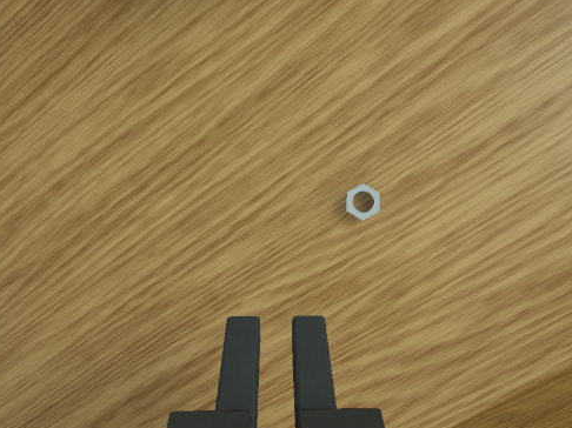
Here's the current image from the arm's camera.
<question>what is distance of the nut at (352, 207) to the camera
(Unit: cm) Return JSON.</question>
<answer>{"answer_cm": 20.9}</answer>
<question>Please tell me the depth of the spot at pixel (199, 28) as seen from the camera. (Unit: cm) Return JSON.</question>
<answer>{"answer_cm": 22.9}</answer>
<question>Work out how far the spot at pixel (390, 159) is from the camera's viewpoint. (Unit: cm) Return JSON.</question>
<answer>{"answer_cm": 21.2}</answer>
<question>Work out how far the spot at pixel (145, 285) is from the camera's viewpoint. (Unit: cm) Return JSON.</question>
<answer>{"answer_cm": 24.6}</answer>
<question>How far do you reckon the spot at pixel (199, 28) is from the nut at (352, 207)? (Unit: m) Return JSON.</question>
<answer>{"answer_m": 0.129}</answer>
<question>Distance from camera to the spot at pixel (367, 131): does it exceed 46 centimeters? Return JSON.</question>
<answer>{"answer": false}</answer>
